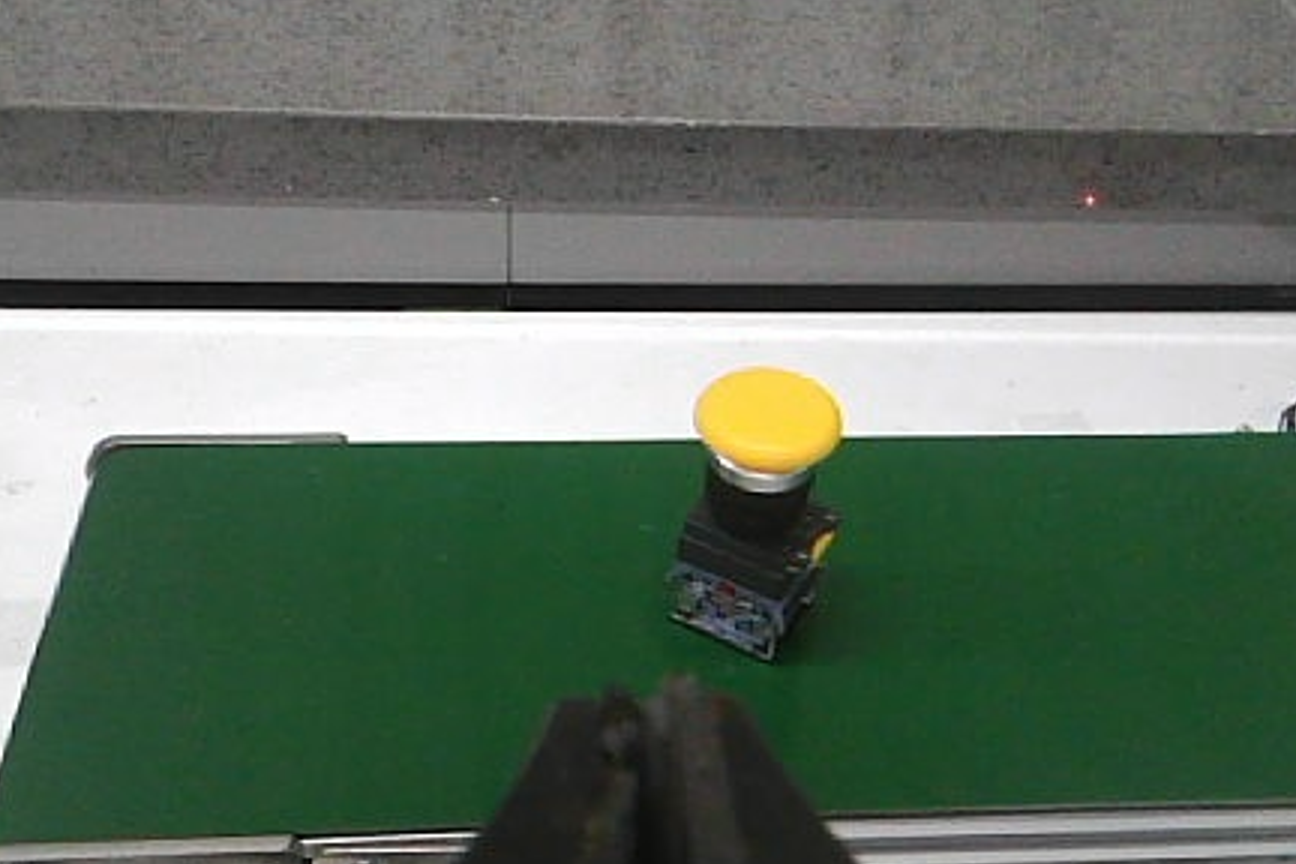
Question: I need the width of the yellow button at (769, 418).
[A] 0.06 m [B] 0.04 m [C] 0.02 m
Answer: [B]

Question: Say the depth of the yellow button at (769, 418).
[A] 0.38 m [B] 0.14 m [C] 0.09 m [D] 0.23 m
Answer: [A]

